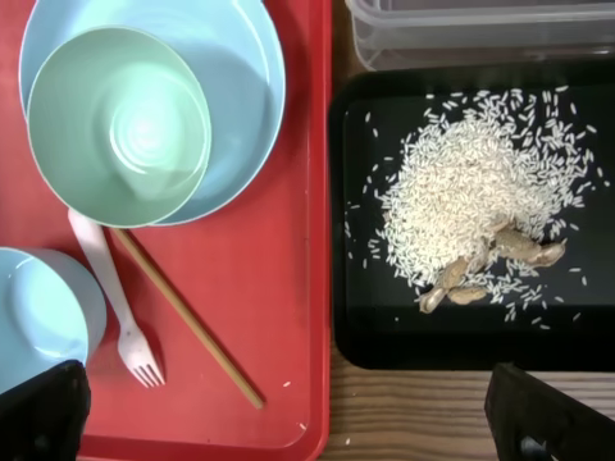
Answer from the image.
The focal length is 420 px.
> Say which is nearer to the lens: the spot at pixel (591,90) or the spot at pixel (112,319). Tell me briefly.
I'd say the spot at pixel (591,90).
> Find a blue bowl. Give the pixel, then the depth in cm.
(9,319), 32.7 cm
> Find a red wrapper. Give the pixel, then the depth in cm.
I can't answer that: there isn't a red wrapper in the photo.
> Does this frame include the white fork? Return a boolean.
true
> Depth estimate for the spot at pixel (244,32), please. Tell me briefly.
The camera is 26.6 cm from the spot at pixel (244,32).
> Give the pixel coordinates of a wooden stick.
(191,324)
